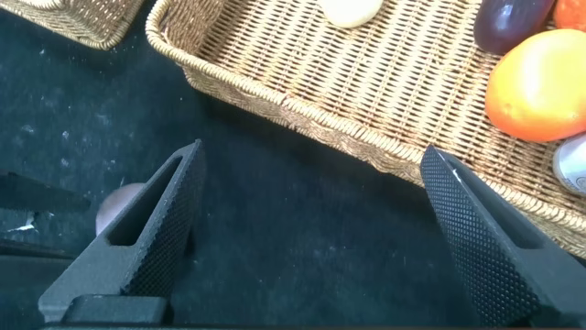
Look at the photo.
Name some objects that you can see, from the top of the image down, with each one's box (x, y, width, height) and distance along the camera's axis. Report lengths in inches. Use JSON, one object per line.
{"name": "wicker basket", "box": [146, 0, 440, 257], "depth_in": 10.2}
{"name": "purple eggplant", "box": [474, 0, 81, 54], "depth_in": 8.5}
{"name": "wicker basket", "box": [0, 0, 144, 50], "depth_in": 11.5}
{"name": "orange fruit", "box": [485, 29, 101, 113], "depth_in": 7.5}

